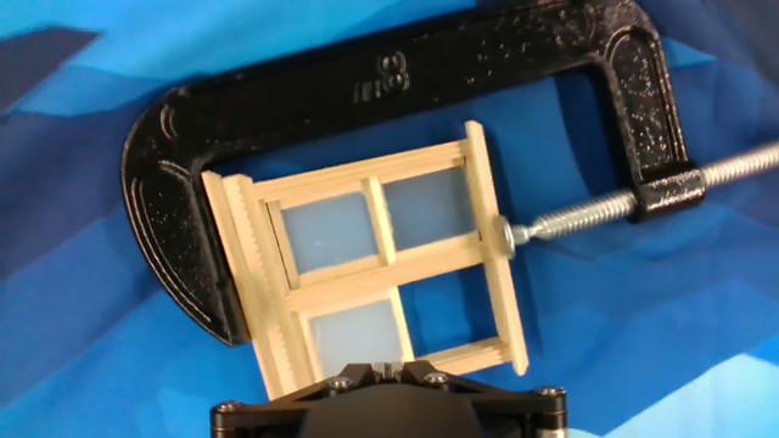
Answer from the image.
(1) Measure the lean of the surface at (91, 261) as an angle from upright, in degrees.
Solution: 90°
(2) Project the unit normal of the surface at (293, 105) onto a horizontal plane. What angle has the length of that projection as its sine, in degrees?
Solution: 8°
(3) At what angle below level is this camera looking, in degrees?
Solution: 79°
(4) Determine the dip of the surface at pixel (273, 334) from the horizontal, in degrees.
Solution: 30°
